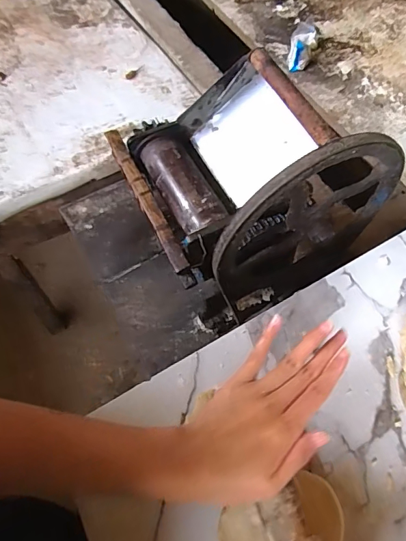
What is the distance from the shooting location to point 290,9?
1048mm

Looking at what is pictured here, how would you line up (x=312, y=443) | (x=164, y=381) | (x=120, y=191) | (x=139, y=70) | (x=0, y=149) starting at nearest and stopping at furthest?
(x=312, y=443)
(x=164, y=381)
(x=120, y=191)
(x=0, y=149)
(x=139, y=70)

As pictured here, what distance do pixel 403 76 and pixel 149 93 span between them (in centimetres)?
60.4

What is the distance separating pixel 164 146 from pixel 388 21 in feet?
2.909

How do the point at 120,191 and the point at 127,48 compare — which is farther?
the point at 127,48

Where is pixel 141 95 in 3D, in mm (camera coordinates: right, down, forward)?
(-136, -394, 943)

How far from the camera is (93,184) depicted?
0.883m

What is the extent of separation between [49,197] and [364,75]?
0.748m

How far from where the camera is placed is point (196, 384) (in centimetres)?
41.9

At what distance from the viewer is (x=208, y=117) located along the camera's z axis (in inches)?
21.78

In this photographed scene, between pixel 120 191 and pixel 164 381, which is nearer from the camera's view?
pixel 164 381

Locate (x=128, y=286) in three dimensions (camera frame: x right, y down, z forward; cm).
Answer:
(-11.4, 2.1, 72.4)

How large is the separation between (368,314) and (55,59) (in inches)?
36.98

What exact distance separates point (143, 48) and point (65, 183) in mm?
430

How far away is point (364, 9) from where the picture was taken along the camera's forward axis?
1.038m

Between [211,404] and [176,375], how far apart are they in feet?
0.241

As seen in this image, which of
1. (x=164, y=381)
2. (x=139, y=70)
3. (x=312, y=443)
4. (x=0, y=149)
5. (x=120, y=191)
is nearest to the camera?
(x=312, y=443)

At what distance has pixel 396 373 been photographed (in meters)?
0.410

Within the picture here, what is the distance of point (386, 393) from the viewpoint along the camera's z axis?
40.2 centimetres

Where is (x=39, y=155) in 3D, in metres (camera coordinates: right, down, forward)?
(-0.315, -0.233, 0.876)

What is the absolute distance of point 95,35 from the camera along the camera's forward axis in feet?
3.410

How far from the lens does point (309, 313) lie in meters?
0.444

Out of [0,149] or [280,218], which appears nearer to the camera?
[280,218]
